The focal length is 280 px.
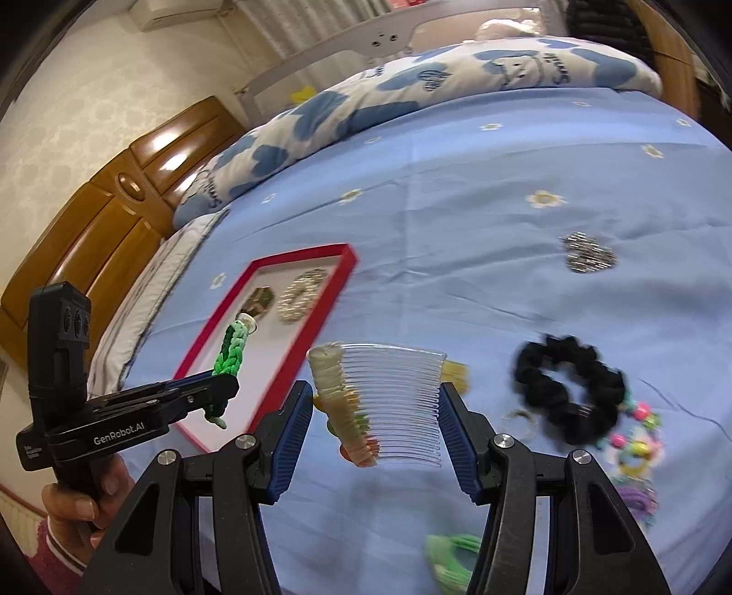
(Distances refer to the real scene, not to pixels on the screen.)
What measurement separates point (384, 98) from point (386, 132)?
13.0 centimetres

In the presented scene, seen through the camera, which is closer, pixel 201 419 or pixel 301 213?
pixel 201 419

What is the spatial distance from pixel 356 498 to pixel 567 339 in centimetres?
18.6

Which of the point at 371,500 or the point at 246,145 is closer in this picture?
the point at 371,500

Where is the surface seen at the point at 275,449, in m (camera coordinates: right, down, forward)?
(-0.029, 0.041, 0.075)

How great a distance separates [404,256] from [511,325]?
151mm

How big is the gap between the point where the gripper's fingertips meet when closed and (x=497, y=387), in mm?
106

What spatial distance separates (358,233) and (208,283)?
381 mm

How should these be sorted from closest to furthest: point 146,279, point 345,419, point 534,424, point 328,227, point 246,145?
point 345,419 → point 534,424 → point 328,227 → point 146,279 → point 246,145

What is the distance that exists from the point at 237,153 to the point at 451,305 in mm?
1040

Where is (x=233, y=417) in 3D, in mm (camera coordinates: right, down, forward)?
(-154, 114, 272)

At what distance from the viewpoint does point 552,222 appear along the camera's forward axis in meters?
0.255

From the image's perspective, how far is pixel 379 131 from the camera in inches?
27.05

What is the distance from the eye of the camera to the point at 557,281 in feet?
0.701

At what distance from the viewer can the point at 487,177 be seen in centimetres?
34.9

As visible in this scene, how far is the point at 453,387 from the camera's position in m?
0.110

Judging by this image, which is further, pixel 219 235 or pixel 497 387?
pixel 219 235

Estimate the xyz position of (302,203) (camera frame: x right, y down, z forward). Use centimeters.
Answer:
(-14.9, -23.7, 55.8)

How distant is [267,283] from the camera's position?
1.379 ft

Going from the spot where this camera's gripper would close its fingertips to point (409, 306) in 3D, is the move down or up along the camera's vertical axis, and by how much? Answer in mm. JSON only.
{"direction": "up", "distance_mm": 44}

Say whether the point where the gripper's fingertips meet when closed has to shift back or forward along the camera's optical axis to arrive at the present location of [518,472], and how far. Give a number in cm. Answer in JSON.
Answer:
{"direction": "back", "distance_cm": 6.9}

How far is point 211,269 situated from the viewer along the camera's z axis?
0.593 m

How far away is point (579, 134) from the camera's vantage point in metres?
0.333

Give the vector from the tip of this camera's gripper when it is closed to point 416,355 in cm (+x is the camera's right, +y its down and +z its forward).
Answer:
(2.1, -1.6, 0.9)

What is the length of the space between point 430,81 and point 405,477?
90.0cm

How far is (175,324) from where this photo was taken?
0.503 metres

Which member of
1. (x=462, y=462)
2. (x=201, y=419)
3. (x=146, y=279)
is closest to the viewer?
(x=462, y=462)
